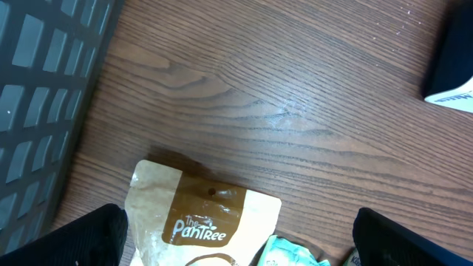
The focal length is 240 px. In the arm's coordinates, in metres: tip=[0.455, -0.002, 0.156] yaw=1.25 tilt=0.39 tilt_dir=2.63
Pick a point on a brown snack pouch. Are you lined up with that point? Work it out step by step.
Brown snack pouch: pixel (202, 220)
Spot straight below the gripper: (224, 153)
Gap right in the image ≈ -0.020 m
Gap up in the image ≈ -0.059 m
Image right, in the arm's axes = (cos(yaw), sin(yaw)) = (cos(1.25), sin(1.25)) = (0.315, 0.949)
Image up, in the arm's axes = (-sin(yaw), cos(yaw)) = (-0.949, 0.315)
Move = gap right × image right + gap up × image up = -0.020 × (0.315, 0.949) + (-0.059) × (-0.949, 0.315) = (0.050, -0.038) m
Goal = tip + move = (0.455, -0.002) + (0.050, -0.038) = (0.505, -0.040) m
Length of the move = √(0.050² + (-0.038)²) = 0.063 m
Lined up (within 0.02 m)? 0.063 ≥ 0.02, so no
